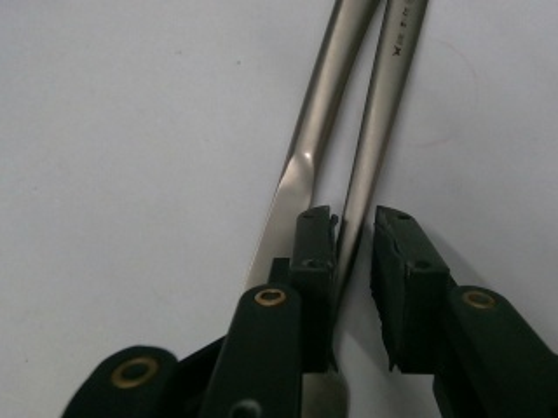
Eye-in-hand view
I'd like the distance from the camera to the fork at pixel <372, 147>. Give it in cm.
11 cm
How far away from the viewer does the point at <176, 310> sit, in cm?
11 cm
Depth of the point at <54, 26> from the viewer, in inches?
6 in
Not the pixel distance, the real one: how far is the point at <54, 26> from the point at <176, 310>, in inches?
5 in
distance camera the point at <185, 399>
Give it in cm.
6 cm
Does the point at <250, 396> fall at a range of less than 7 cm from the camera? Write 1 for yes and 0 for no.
1
